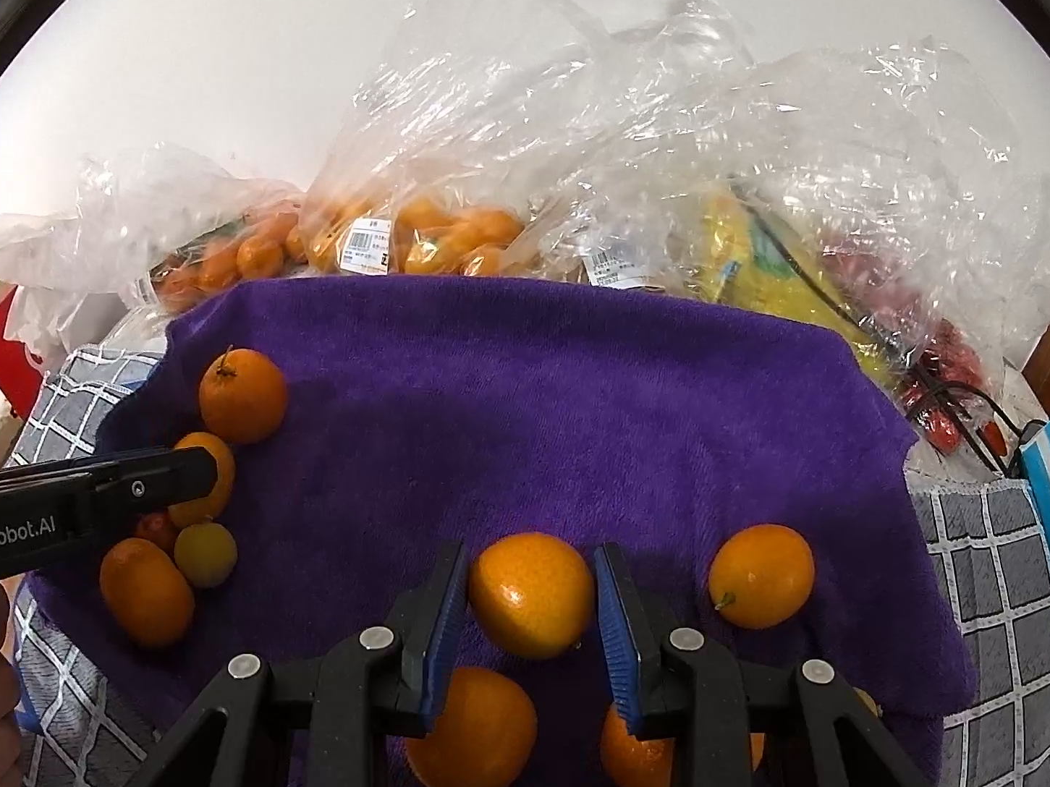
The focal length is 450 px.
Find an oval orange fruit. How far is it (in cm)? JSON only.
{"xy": [532, 587], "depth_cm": 10.3}
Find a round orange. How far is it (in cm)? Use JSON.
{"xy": [480, 744], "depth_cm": 8.3}
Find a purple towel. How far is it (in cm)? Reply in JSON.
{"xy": [480, 411], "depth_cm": 18.6}
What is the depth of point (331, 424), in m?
0.183
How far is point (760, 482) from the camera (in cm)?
15.5
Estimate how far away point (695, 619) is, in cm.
12.5
